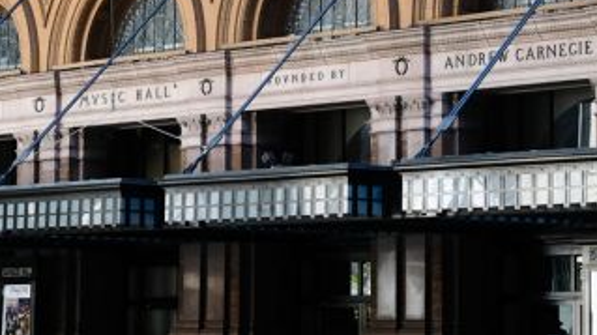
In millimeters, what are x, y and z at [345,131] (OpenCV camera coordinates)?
(799, -607, 36335)

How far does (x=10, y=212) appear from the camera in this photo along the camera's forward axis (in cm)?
3346

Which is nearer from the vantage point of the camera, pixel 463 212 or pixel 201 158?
pixel 463 212

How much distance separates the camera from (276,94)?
35.7 meters

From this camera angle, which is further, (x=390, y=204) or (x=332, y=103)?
(x=332, y=103)

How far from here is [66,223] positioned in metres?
32.5

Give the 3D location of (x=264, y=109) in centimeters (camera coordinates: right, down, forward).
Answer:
(-57, -98, 3591)

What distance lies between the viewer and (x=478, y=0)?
34.0 m

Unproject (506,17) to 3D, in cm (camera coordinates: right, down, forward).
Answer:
(319, -230, 3256)

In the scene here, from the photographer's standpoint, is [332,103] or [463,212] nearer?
[463,212]

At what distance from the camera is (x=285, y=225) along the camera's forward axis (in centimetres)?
3081

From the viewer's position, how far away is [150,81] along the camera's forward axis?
37.7 m

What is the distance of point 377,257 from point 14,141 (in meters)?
9.94

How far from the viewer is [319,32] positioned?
3558 centimetres

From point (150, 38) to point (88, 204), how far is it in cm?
742

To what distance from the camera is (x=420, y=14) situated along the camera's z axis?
112 ft

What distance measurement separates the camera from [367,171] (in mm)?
28536

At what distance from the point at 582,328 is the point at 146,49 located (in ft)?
36.5

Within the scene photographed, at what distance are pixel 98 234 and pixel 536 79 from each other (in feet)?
24.4

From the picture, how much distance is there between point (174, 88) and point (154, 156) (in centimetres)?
270

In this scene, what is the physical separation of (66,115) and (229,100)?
13.3ft
